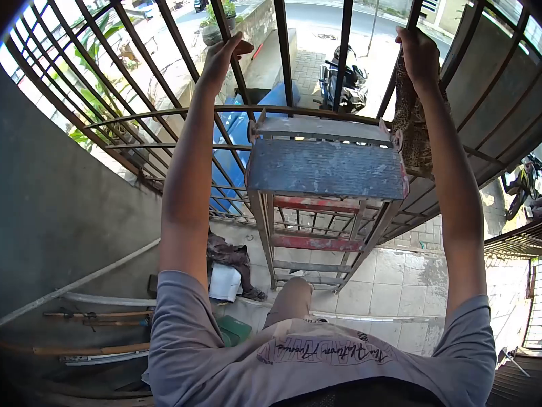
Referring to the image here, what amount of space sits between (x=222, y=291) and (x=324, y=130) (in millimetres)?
1374

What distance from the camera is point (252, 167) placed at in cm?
37.3

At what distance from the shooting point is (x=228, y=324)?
1.246 metres

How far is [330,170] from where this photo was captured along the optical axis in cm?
35.0

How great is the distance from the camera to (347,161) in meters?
0.349

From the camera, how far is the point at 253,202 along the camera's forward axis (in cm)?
39.6

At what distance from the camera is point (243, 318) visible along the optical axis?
4.485ft

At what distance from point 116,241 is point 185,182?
39.18 inches

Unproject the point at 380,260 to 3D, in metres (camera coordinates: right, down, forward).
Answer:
(0.913, 0.477, 1.521)

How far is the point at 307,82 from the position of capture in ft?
8.974

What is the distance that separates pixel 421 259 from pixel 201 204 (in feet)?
6.205

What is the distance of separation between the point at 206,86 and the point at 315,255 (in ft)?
5.103

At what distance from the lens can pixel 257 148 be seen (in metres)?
0.382

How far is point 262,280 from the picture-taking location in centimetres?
157.9

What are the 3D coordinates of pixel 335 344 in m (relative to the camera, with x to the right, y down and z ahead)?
(0.096, 0.216, 0.254)

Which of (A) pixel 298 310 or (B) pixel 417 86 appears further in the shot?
(A) pixel 298 310

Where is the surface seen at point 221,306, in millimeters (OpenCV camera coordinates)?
(-378, 765, 1398)

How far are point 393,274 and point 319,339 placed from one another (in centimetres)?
154.9

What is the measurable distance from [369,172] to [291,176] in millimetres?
141
